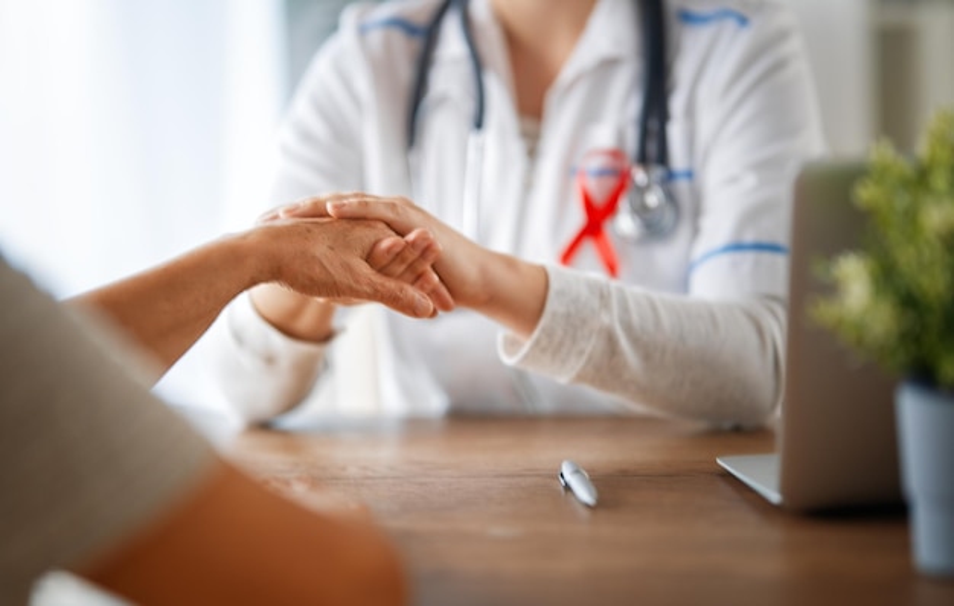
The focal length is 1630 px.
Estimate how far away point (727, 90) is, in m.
1.32
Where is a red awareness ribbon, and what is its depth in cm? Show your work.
Pixel: (601, 207)
Edge pixels: (607, 271), (608, 149)
Apparent span = sqrt((608 - 607)^2 + (271 - 149)^2) = 122 px
Physical span ≈ 10.0 cm
Depth = focal length * physical span / apparent span = 1630 * 10.0 / 122 = 133.6 cm
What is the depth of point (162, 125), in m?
1.68
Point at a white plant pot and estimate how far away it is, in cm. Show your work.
Pixel: (928, 474)
Edge pixels: (921, 384), (936, 574)
Apparent span = sqrt((936 - 921)^2 + (574 - 384)^2) = 191 px
Physical span ≈ 9.0 cm
Depth = focal length * physical span / apparent span = 1630 * 9.0 / 191 = 76.8 cm
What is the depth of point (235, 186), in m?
1.73
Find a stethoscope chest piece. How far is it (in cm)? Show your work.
Pixel: (648, 204)
Edge pixels: (640, 239), (654, 165)
Apparent span = sqrt((654 - 640)^2 + (239 - 165)^2) = 75 px
Physical span ≈ 6.1 cm
Depth = focal length * physical span / apparent span = 1630 * 6.1 / 75 = 132.6 cm
